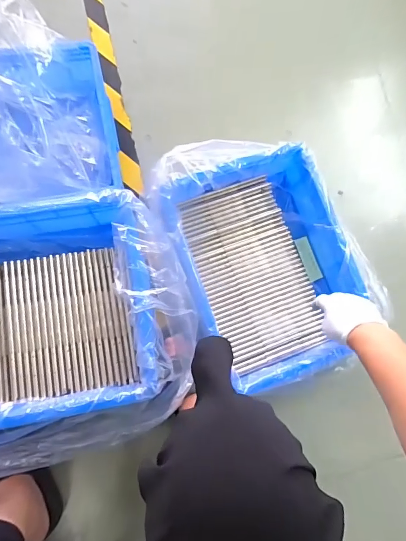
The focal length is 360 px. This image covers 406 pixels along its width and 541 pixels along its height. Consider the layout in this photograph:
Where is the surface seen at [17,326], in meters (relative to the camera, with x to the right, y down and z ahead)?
(-0.287, 0.087, 0.551)

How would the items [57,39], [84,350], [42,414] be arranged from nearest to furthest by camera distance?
1. [42,414]
2. [84,350]
3. [57,39]

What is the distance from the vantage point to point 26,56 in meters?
0.64

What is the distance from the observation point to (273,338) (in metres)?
0.71

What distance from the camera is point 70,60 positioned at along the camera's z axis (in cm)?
67.3

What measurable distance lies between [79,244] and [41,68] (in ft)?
1.04

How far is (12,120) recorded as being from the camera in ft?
2.10

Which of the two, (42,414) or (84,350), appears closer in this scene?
(42,414)

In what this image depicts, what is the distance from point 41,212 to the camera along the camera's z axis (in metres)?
0.54

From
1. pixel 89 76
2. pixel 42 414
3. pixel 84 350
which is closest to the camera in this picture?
pixel 42 414

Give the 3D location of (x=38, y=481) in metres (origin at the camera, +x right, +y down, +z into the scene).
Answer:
(-0.281, 0.360, 0.608)

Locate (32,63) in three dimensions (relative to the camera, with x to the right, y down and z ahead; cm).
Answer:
(-30.8, -37.4, 64.3)

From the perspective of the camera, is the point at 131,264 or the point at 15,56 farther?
the point at 15,56

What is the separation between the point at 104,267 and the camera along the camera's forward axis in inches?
22.35

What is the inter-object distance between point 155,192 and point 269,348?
0.37 metres

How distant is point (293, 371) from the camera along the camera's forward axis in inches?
24.26

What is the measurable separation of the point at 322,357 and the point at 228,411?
0.39m

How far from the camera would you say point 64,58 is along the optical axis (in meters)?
0.66

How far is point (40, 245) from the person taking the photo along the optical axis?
2.033 ft

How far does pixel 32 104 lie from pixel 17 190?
15.2cm

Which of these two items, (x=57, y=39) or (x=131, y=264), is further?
(x=57, y=39)

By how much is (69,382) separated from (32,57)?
570 mm

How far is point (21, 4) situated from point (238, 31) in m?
0.55
